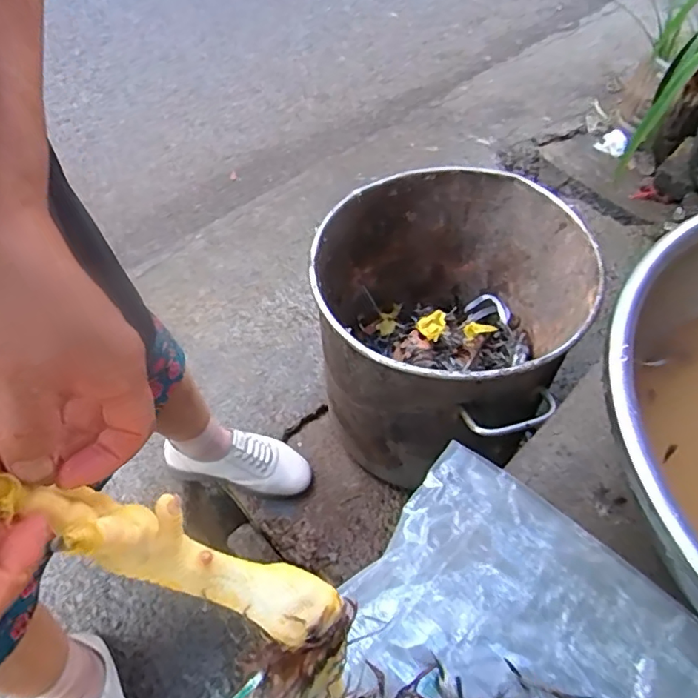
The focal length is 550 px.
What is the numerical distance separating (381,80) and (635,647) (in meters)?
1.593

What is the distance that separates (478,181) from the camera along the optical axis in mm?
765

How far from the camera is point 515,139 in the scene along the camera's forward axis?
4.320 feet

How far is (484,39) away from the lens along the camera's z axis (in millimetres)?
1665

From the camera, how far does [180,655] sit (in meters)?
0.697

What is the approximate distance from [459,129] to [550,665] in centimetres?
128.1

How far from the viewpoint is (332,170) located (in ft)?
4.417

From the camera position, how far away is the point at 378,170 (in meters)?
1.336

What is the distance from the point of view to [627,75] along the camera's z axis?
4.587 feet

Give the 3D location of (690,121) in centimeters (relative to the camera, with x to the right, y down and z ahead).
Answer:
(67.0, -44.6, 108.3)

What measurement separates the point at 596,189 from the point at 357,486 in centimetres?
86.3

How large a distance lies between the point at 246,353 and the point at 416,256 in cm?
35.5

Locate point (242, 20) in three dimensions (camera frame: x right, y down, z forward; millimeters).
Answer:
(-408, -1261, 2115)

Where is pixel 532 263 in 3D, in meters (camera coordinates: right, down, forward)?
(0.263, -0.123, 0.790)

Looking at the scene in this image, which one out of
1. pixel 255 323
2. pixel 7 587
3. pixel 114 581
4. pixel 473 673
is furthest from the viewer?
pixel 255 323

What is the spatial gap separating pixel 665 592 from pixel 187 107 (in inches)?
61.83

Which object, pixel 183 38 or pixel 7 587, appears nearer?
pixel 7 587

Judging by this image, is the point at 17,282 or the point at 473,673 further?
the point at 473,673

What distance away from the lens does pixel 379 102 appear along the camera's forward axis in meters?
1.561

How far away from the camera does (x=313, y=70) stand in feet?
5.749

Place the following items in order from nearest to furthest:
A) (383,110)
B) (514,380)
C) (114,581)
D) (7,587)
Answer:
(7,587), (514,380), (114,581), (383,110)

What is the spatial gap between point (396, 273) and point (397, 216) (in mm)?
113
